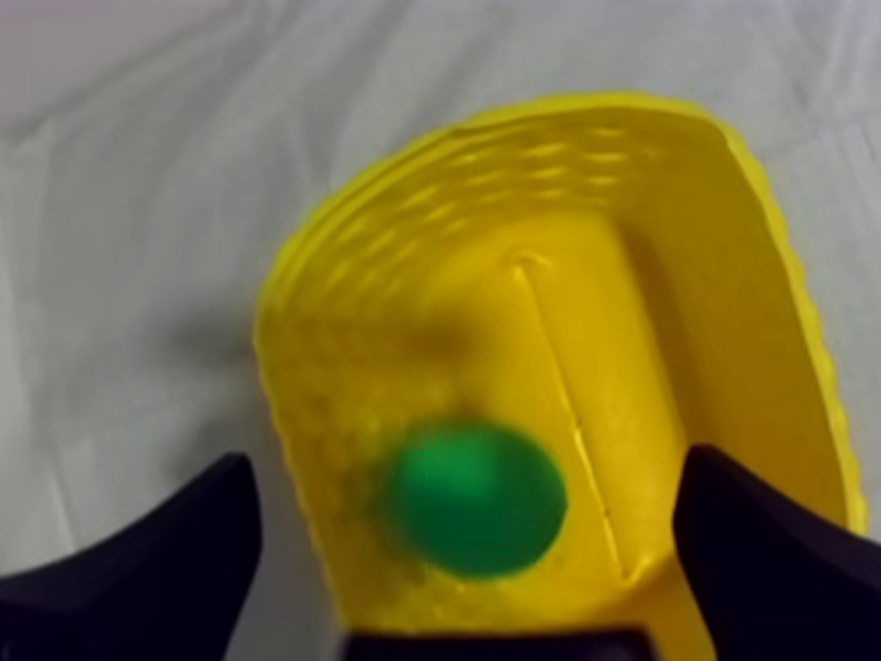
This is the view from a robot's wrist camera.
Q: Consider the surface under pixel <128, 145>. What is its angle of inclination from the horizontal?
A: 0°
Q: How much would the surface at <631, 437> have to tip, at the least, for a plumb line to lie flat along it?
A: 88°
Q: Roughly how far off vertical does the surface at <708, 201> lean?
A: 14°
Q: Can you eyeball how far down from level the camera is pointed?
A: 75°
